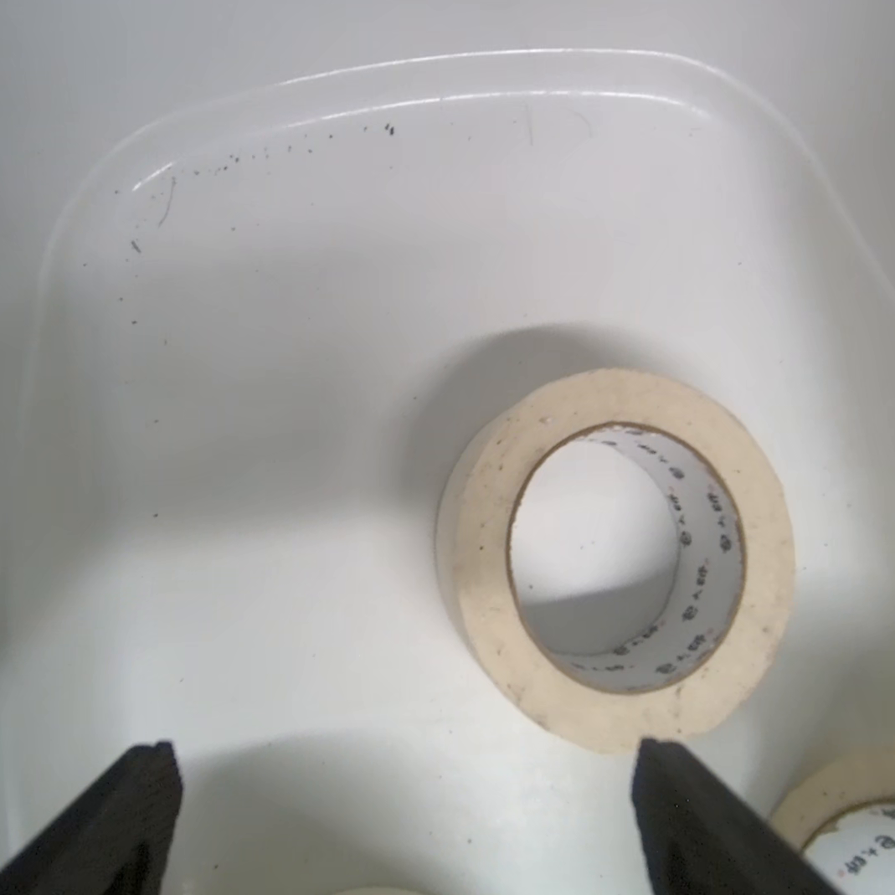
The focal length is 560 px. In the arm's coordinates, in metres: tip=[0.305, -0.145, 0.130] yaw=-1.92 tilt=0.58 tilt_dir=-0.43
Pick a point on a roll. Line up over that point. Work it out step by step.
Roll: at (664, 685)
Spot straight below the gripper: (381, 633)
Offset right in the image ≈ 0.083 m
Offset up in the image ≈ -0.007 m
Image right, in the arm's axes = (cos(yaw), sin(yaw)) = (cos(-1.92), sin(-1.92)) = (-0.342, -0.940)
Image up, in the arm's axes = (-sin(yaw), cos(yaw)) = (0.940, -0.342)
Move = offset right × image right + offset up × image up = 0.083 × (-0.342, -0.940) + (-0.007) × (0.940, -0.342) = (-0.035, -0.076) m
Target = tip + move = (0.305, -0.145) + (-0.035, -0.076) = (0.270, -0.221) m
Distance to move = √((-0.035)² + (-0.076)²) = 0.084 m
Already lined up (within 0.02 m)? 0.084 ≥ 0.02, so no
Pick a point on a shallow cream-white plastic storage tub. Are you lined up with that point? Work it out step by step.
Shallow cream-white plastic storage tub: at (218, 217)
Spot straight below the gripper: (381, 633)
Offset right in the image ≈ -0.064 m
Offset up in the image ≈ 0.149 m
Image right, in the arm's axes = (cos(yaw), sin(yaw)) = (cos(-1.92), sin(-1.92)) = (-0.342, -0.940)
Image up, in the arm's axes = (-sin(yaw), cos(yaw)) = (0.940, -0.342)
Move = offset right × image right + offset up × image up = -0.064 × (-0.342, -0.940) + 0.149 × (0.940, -0.342) = (0.162, 0.009) m
Target = tip + move = (0.305, -0.145) + (0.162, 0.009) = (0.467, -0.136) m
Distance to move = √(0.162² + 0.009²) = 0.162 m
Lined up (within 0.02 m)? 0.162 ≥ 0.02, so no
